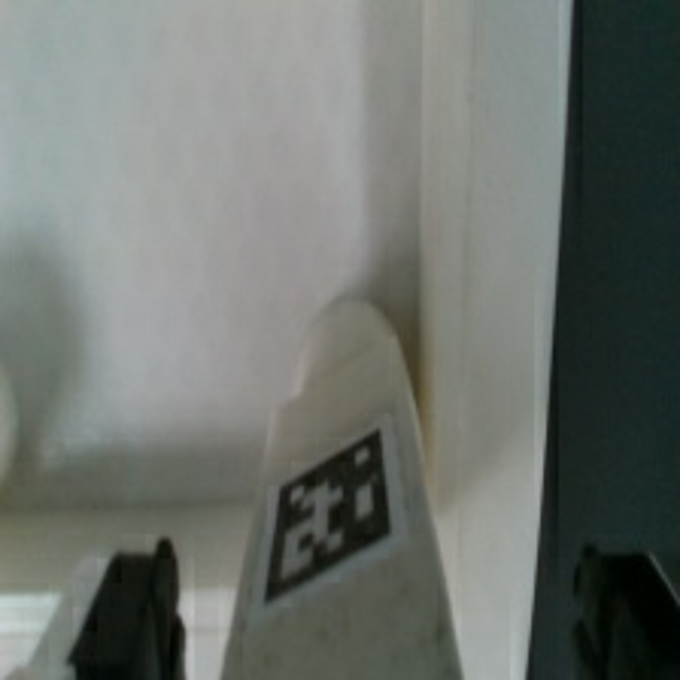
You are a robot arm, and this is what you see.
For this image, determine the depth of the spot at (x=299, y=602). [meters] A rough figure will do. 0.07 m.
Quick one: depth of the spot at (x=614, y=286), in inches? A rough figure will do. 5 in.
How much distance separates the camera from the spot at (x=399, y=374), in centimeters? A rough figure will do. 11 cm.
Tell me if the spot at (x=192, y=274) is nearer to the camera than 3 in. No.
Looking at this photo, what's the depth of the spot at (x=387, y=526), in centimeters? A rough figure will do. 7 cm.
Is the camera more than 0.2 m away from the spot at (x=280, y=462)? No.
